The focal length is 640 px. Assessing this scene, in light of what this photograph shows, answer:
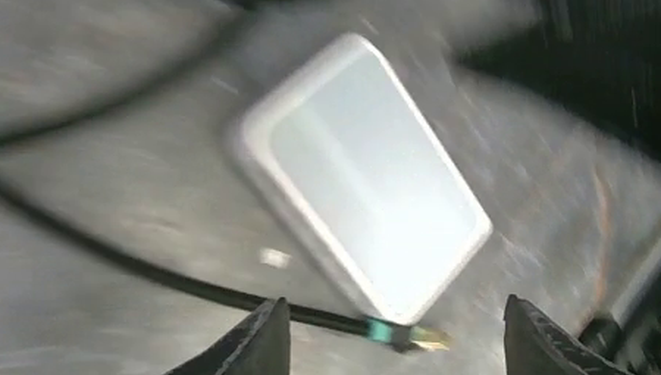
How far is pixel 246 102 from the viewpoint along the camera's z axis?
258mm

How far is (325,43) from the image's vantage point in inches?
10.93

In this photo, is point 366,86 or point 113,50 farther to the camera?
point 366,86

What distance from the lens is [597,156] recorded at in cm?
36.1

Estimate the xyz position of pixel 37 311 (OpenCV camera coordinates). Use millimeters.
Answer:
(-95, 41, 218)

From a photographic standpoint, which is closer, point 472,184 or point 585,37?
point 585,37

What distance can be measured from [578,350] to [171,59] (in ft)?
0.617

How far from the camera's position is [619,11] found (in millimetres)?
157

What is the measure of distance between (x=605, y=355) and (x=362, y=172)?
0.204m

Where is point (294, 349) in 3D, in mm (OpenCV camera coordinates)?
(-14, 66, 260)

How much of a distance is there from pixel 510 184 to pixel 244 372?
24.9 cm

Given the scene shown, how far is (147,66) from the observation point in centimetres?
24.1

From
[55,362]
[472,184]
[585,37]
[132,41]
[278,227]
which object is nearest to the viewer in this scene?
[585,37]

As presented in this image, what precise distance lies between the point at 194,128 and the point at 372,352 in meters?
0.120

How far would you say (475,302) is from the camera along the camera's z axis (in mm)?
308

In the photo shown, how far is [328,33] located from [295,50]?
0.018 metres

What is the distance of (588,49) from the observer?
17.0cm

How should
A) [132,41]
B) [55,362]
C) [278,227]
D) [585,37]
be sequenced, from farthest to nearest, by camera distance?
[278,227] > [132,41] > [55,362] > [585,37]

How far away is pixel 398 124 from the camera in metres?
0.265

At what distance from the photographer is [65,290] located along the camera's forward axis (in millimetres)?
222

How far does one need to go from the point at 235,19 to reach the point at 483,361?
0.195 metres

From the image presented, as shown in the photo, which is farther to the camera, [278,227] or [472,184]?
[472,184]

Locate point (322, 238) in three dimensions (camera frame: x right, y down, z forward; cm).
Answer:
(-0.2, 2.0, 24.6)
